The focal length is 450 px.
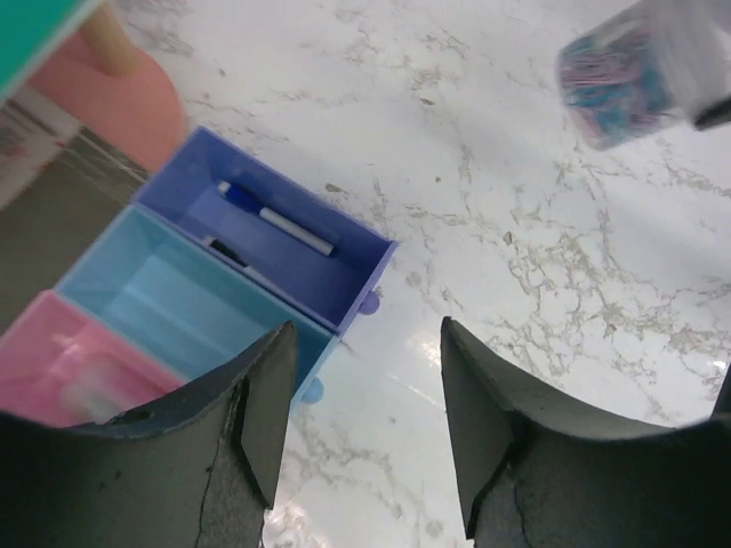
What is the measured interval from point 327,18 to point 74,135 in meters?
0.254

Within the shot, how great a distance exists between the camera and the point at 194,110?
0.398 meters

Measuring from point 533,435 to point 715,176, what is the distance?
51.2 cm

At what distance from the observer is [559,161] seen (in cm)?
42.7

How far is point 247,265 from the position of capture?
35.9 cm

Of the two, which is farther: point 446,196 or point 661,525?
point 446,196

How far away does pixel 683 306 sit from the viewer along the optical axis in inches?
15.93

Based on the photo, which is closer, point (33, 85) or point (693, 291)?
point (33, 85)

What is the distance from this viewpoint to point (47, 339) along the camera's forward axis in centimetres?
30.5

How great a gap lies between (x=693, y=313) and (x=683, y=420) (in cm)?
9.7

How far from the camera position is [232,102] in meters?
0.404

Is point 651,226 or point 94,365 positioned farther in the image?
point 651,226

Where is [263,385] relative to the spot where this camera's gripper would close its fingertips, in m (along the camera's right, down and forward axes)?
(-0.023, 0.007, -0.046)

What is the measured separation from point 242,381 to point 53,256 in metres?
0.303

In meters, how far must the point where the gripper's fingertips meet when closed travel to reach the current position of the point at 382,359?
0.219

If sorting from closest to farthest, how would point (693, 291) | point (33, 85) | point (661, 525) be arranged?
1. point (661, 525)
2. point (33, 85)
3. point (693, 291)

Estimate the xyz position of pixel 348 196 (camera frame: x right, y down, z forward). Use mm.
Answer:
(-20, -69, 394)

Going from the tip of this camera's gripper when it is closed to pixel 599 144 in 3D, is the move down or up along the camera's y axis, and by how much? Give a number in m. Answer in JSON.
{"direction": "up", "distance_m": 0.085}

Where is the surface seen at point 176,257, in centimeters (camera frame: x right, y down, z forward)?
(-15.7, -1.5, 35.9)

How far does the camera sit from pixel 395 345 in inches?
14.45

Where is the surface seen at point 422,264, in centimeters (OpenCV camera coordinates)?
(4.3, -1.0, 38.6)

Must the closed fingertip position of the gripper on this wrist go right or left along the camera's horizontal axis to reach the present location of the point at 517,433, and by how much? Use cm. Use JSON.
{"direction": "right", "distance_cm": 2.5}

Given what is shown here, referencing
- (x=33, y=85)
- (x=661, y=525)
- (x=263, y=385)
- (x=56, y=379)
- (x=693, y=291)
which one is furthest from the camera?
(x=693, y=291)

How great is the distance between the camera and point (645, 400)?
380 millimetres

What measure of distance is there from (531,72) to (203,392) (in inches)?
18.41

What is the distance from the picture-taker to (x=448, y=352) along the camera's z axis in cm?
13.2

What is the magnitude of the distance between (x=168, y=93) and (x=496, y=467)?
393 millimetres
